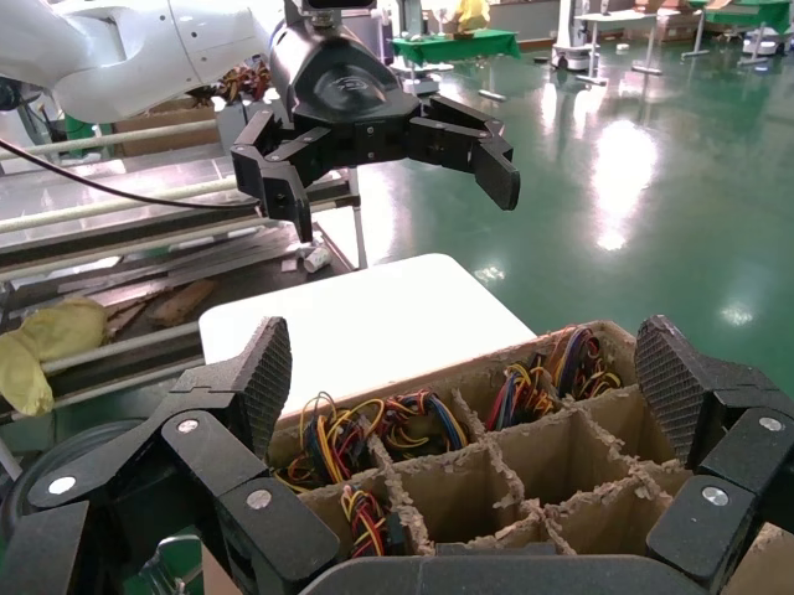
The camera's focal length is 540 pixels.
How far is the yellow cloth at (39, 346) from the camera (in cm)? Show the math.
Physical span ≈ 34.8 cm
Edge pixels: (3, 395), (79, 296)
Apparent span = √((79 - 3)² + (395 - 296)²) = 125 px
Depth = focal length × physical span / apparent span = 540 × 34.8 / 125 = 150.3 cm
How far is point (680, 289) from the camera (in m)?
2.29
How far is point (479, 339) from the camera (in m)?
1.03
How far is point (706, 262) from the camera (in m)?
2.45
